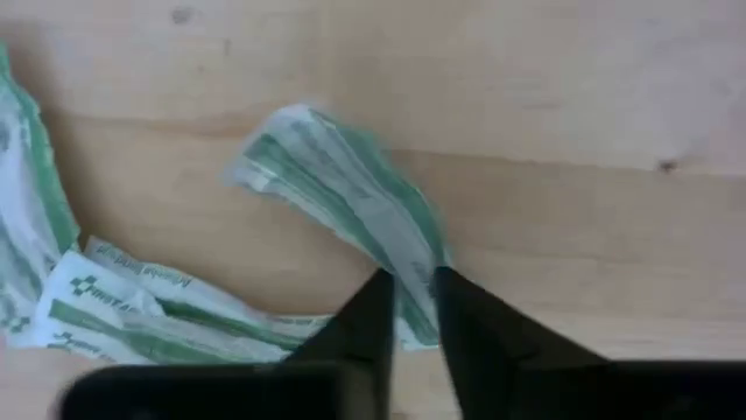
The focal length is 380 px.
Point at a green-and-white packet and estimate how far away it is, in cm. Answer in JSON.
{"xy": [311, 161], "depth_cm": 9.2}
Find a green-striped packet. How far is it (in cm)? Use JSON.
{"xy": [40, 231], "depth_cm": 9.5}
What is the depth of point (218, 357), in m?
0.111
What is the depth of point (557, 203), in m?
0.103
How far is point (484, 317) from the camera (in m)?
0.072
